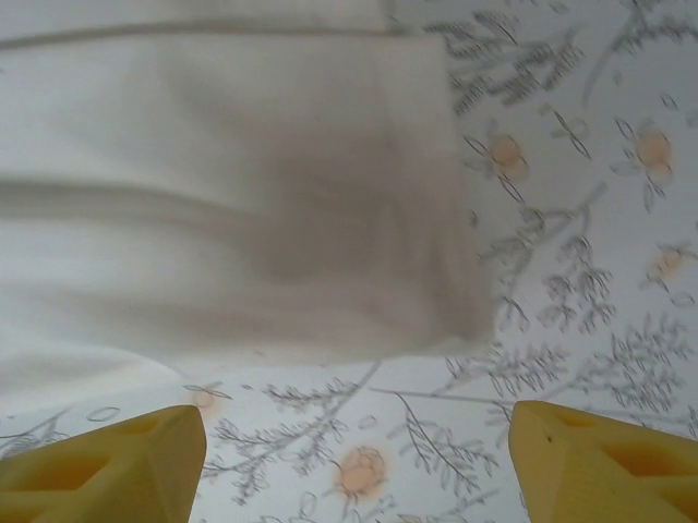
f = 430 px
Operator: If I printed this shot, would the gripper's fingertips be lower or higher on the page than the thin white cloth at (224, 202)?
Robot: lower
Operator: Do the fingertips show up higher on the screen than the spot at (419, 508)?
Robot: yes
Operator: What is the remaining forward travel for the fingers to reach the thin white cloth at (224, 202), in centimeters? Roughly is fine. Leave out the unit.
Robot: 8
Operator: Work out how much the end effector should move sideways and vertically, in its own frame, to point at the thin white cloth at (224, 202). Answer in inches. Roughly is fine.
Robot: 2 to the left; 1 up
